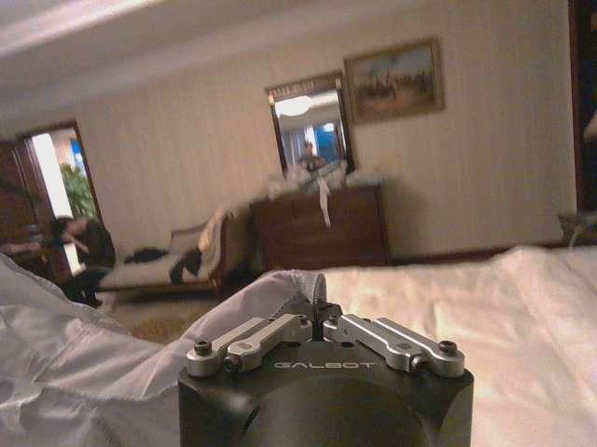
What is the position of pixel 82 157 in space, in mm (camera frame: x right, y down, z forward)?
(-2573, -834, 4404)

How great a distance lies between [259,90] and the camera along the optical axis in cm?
363.6

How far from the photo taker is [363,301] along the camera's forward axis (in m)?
1.362

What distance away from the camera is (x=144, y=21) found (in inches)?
120.66

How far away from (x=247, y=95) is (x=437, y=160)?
1958mm

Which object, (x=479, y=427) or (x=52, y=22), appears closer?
(x=479, y=427)

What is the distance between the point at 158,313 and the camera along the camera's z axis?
347.8 centimetres

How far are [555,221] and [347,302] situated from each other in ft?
9.119

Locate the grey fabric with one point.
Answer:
(93, 372)

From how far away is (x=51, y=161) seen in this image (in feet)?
15.509

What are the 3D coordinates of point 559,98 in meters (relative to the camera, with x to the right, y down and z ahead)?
(2.194, -1.064, 2.994)

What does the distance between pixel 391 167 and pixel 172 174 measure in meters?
2.381

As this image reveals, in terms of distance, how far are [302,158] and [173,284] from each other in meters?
1.731

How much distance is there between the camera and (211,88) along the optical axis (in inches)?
148.24

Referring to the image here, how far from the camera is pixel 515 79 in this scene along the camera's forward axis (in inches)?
119.91

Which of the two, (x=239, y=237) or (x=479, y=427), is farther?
(x=239, y=237)

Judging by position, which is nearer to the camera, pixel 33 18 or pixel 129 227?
pixel 33 18

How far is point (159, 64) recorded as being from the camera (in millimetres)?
3858
